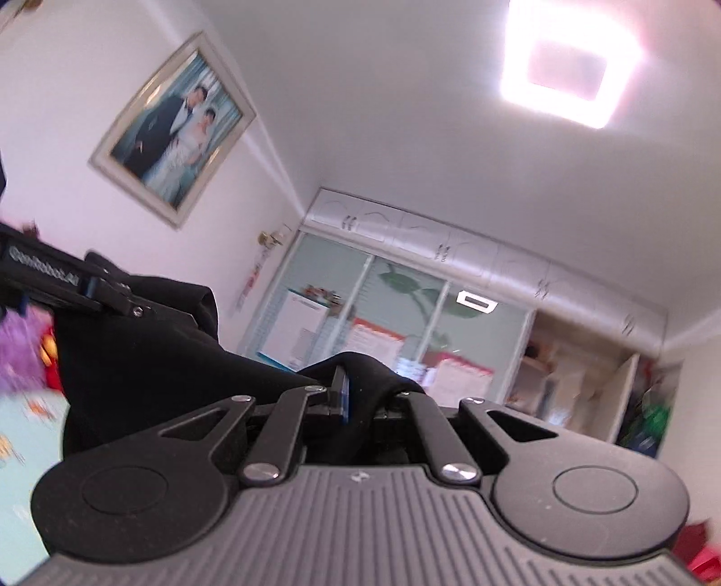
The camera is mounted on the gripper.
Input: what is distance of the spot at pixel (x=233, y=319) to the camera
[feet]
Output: 7.7
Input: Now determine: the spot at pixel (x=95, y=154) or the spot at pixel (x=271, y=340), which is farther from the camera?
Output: spot at pixel (x=271, y=340)
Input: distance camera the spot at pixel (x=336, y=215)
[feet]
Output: 9.1
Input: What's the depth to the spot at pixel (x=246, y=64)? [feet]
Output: 5.4
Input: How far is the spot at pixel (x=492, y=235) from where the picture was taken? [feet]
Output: 7.9
